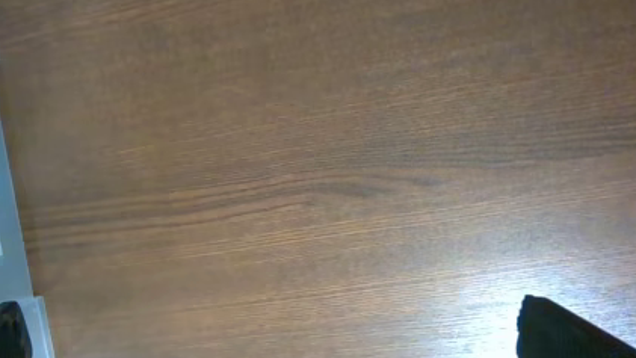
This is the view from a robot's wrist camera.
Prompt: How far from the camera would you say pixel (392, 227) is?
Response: about 39.9cm

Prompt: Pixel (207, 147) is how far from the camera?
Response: about 39.1cm

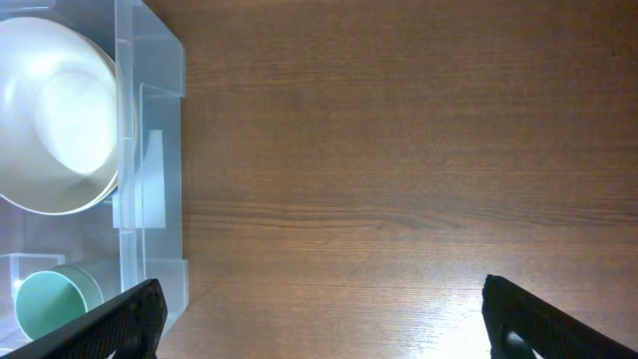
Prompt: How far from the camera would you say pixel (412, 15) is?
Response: about 38.1cm

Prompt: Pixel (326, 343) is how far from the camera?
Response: about 40.1cm

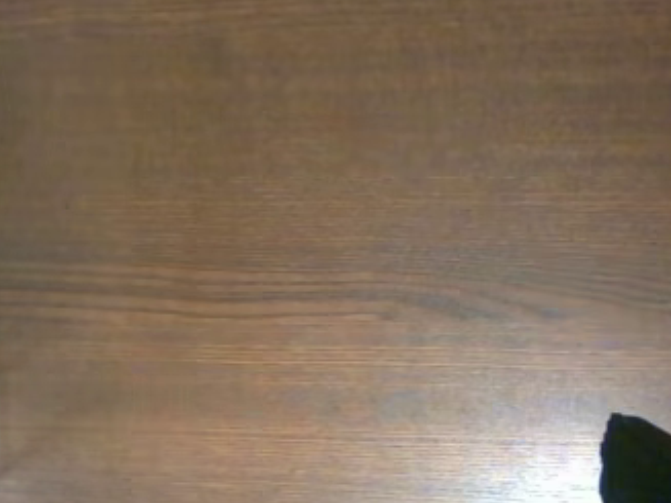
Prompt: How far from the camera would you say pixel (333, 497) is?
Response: about 40.9cm

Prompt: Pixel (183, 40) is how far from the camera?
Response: about 38.1cm

